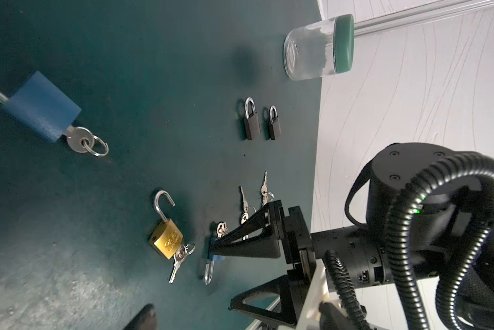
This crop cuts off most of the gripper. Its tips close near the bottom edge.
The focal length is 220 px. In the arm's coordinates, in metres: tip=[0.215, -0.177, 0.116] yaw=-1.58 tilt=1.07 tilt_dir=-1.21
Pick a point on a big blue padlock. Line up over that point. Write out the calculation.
Big blue padlock: pixel (40, 107)
Where the gripper would land: (91, 259)
Error right in the picture ≈ -0.023 m
Error up in the picture ≈ 0.087 m
Picture right, in the arm's axes = (cos(yaw), sin(yaw)) = (cos(-1.58), sin(-1.58)) = (-0.009, -1.000)
Picture up, in the arm's axes = (-sin(yaw), cos(yaw)) = (1.000, -0.009)
Move = error right × picture right + error up × picture up = -0.023 × (-0.009, -1.000) + 0.087 × (1.000, -0.009) = (0.087, 0.022) m
Goal = tip + move = (0.215, -0.177) + (0.087, 0.022) = (0.302, -0.155) m
Distance to move = √(0.087² + 0.022²) = 0.090 m
Lined up to begin with (within 0.02 m)? 0.090 ≥ 0.02, so no
